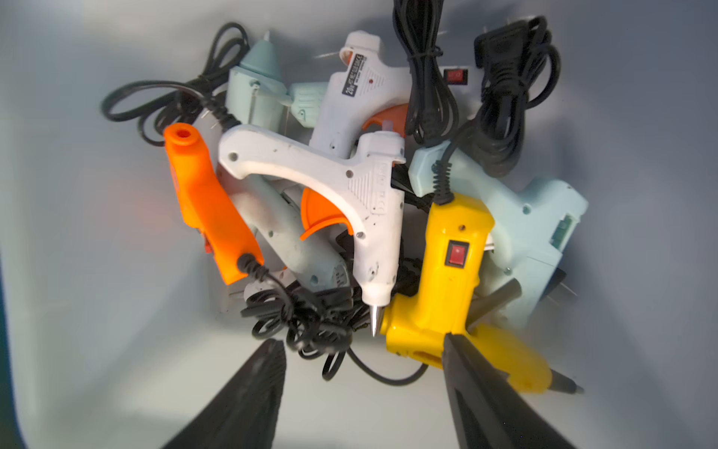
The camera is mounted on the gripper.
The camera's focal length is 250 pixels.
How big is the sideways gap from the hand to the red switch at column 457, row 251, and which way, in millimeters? right: 49 mm
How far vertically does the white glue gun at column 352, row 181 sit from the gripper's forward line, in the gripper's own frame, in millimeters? up: 41 mm
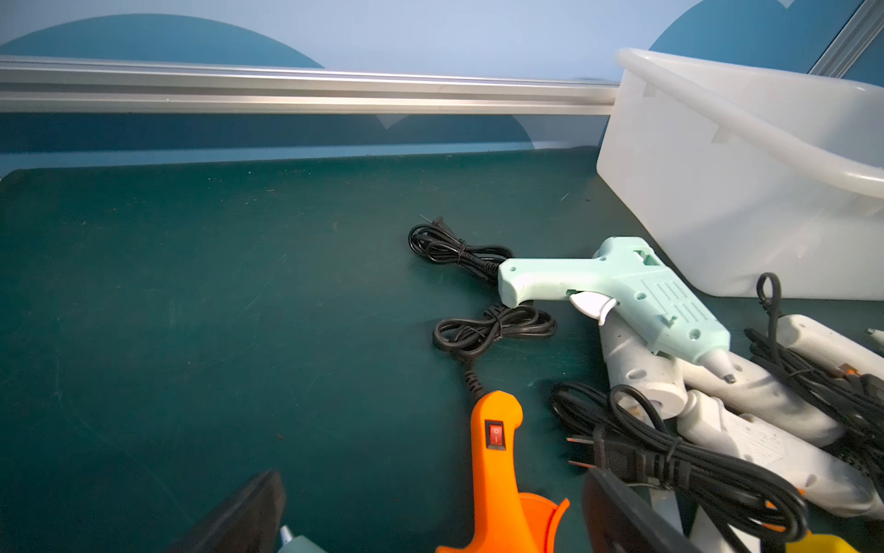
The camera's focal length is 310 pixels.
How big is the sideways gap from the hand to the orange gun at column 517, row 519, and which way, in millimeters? right: 35 mm
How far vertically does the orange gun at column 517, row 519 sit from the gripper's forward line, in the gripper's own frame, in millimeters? down: 56 mm
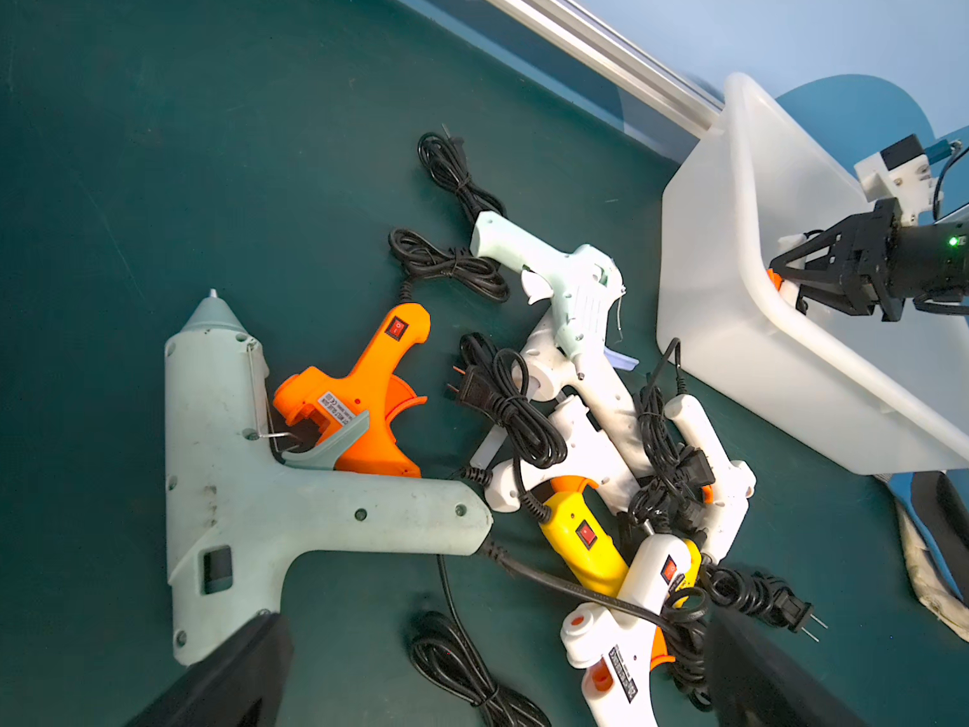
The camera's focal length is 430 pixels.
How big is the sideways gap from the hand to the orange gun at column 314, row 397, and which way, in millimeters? left: 101 mm
